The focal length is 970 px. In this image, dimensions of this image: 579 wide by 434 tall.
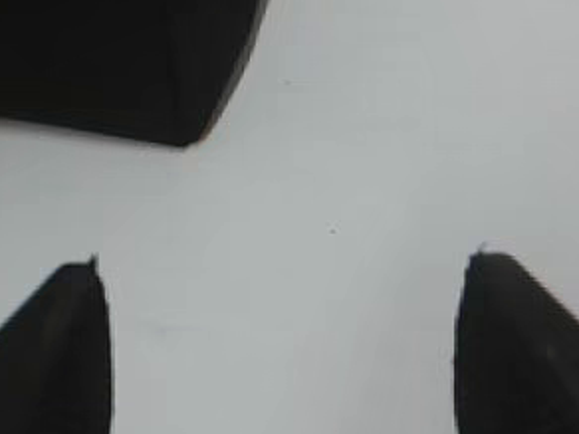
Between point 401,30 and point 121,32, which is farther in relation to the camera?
point 401,30

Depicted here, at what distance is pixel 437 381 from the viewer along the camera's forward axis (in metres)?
0.371

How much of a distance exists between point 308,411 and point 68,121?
16.6 cm

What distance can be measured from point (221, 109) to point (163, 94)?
4.0cm

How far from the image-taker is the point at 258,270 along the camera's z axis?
39.8 centimetres

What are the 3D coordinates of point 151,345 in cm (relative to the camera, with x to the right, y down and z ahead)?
(-5.3, 5.0, 38.4)

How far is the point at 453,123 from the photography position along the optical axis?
429 millimetres

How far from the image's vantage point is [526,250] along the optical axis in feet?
1.300

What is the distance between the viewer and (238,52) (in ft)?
1.440

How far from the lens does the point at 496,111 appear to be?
431 millimetres

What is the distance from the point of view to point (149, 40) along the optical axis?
387 millimetres

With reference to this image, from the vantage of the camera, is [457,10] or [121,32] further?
[457,10]

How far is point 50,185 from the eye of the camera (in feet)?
1.387

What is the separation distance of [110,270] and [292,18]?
0.501 feet

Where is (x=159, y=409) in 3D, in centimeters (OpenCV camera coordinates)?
(-4.8, 7.1, 37.1)

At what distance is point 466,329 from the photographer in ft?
0.382

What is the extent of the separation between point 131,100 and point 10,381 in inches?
12.92

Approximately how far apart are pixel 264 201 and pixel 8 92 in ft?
0.390

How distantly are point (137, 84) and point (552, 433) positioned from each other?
33.3 cm

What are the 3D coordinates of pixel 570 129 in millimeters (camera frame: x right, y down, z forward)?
(123, -38, 424)
